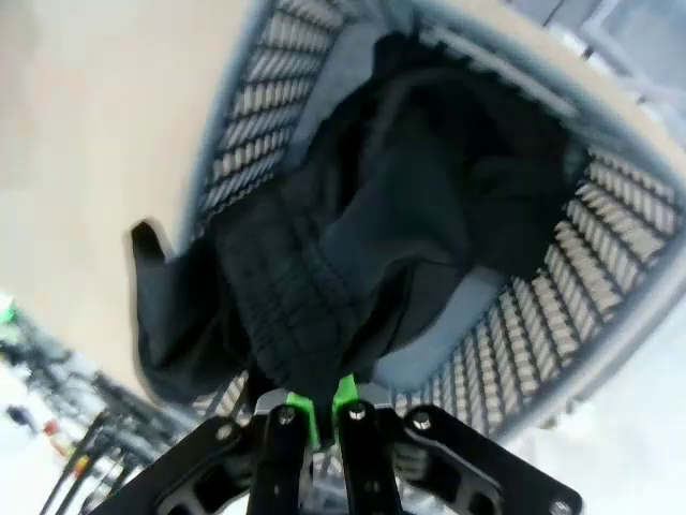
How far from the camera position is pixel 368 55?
0.24 metres

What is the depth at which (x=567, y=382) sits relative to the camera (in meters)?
0.18

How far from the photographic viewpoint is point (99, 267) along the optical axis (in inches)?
15.42

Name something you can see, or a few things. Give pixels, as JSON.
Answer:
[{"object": "bottoms", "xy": [354, 247]}]

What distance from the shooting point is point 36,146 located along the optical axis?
1.079 feet

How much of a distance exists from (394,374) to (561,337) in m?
0.19

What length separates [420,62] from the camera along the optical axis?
0.22 metres

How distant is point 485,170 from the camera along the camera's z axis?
8.89 inches

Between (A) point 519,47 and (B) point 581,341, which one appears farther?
(B) point 581,341

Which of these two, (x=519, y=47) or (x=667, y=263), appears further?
(x=667, y=263)

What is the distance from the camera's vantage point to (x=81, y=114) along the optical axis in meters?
0.30

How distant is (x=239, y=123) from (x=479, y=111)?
0.454 ft

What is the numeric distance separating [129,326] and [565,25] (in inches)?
20.83

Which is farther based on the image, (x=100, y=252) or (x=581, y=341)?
(x=100, y=252)

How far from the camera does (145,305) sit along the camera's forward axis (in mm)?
215

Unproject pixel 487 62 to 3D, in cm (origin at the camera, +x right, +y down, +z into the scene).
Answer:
(7.2, -10.3, 17.1)

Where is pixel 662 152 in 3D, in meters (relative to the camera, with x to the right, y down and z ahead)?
(0.137, -0.049, 0.123)

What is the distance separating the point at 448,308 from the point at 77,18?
0.44 meters
